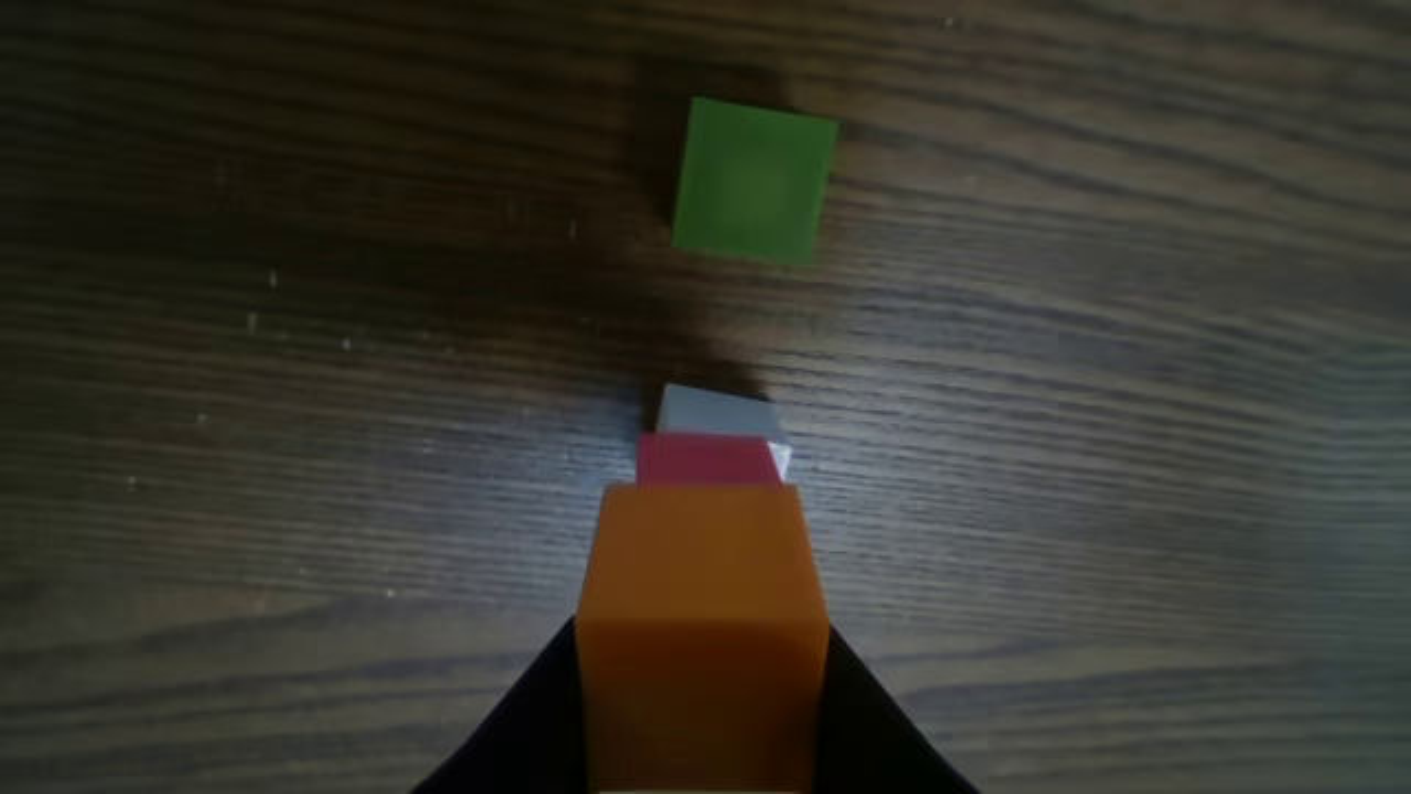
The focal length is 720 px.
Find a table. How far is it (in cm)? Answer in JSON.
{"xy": [1103, 442], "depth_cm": 17.8}
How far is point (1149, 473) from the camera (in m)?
0.181
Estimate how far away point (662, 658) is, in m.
0.075
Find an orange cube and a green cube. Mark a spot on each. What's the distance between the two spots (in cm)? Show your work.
Orange cube: pixel (704, 561), depth ≈ 8.1 cm
Green cube: pixel (752, 181), depth ≈ 12.6 cm
Difference in the image plane ≈ 5.8 cm
Depth difference = 12.6 - 8.1 = 4.5 cm
Straight-line distance = √(difference in the image plane² + depth difference²) = √(5.8² + 4.5²) = 7.3 cm
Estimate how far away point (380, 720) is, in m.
0.191
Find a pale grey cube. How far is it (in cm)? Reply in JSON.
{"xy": [717, 413], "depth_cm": 15.7}
